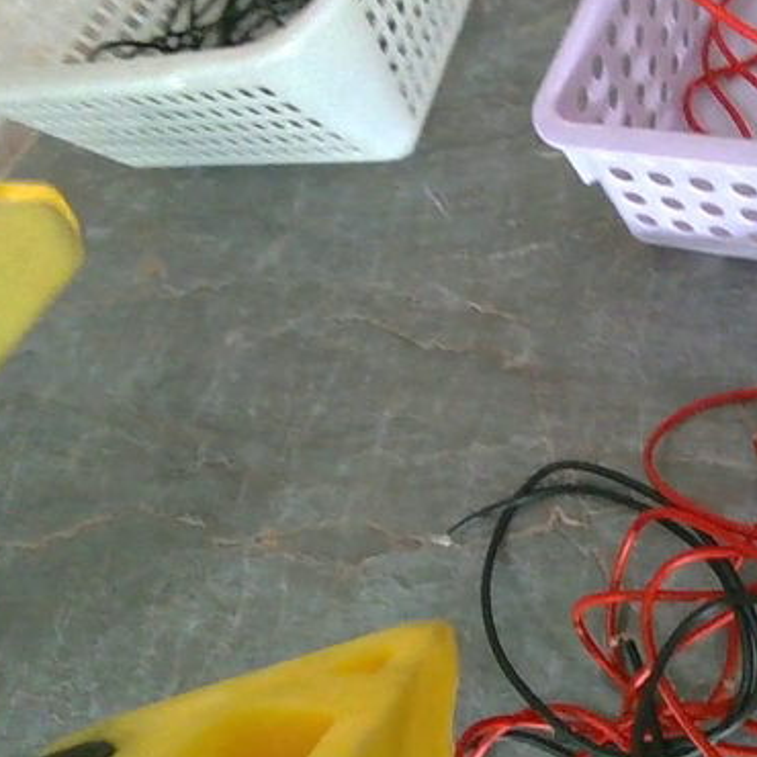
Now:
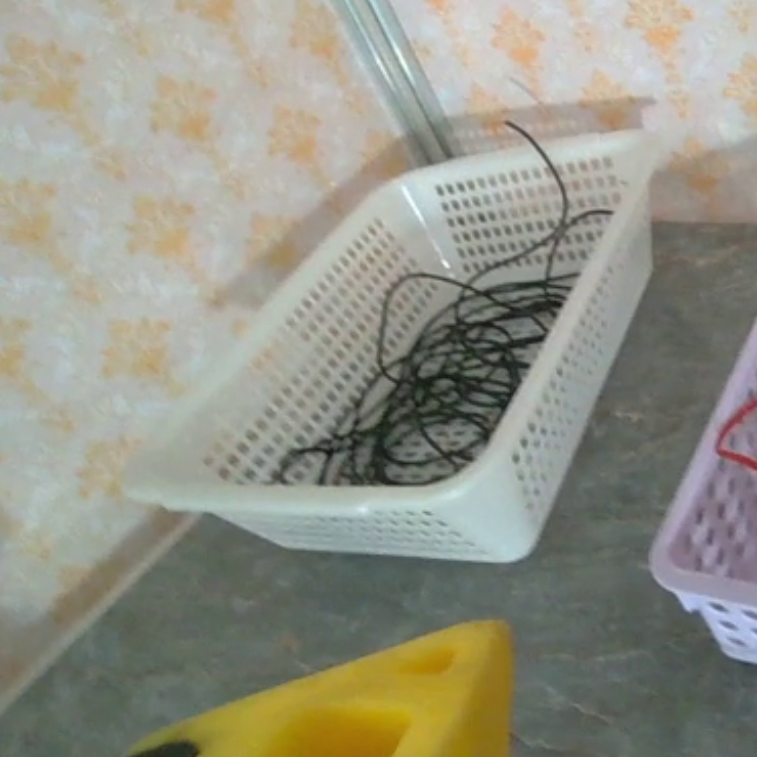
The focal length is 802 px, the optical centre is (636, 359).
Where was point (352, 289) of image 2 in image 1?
out of view
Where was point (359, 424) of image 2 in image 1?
[197, 18]
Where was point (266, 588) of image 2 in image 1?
[121, 213]
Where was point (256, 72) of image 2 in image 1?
out of view
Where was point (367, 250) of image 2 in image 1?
out of view
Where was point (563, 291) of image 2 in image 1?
out of view
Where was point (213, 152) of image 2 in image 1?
out of view
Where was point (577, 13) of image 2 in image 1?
out of view
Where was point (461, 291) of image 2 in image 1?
out of view
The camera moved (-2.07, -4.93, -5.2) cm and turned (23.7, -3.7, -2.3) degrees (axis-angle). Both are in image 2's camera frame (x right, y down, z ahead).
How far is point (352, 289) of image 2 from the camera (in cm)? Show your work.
Same point in image 1: out of view, so can't triangulate
Depth ≈ 61.7 cm
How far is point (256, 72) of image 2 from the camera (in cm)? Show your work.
Same point in image 1: out of view, so can't triangulate
Depth ≈ 66.2 cm
